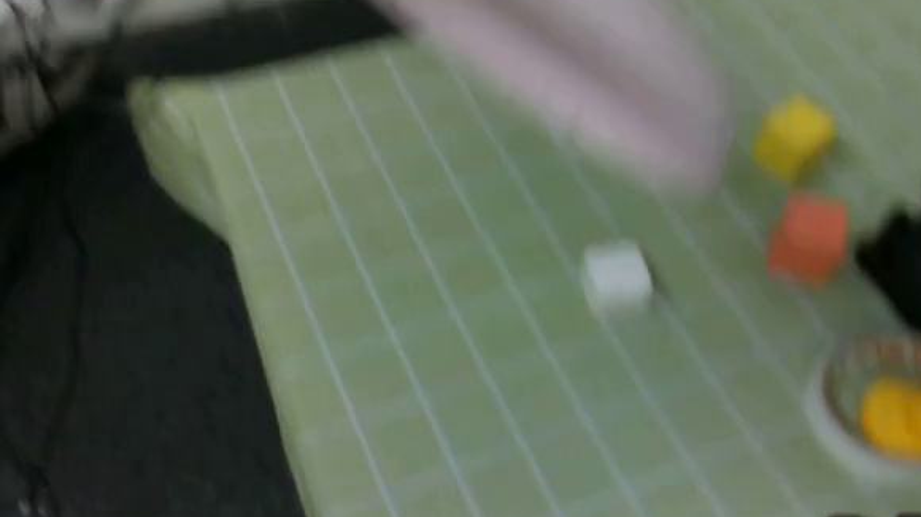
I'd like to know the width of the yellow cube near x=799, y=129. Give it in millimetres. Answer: 42
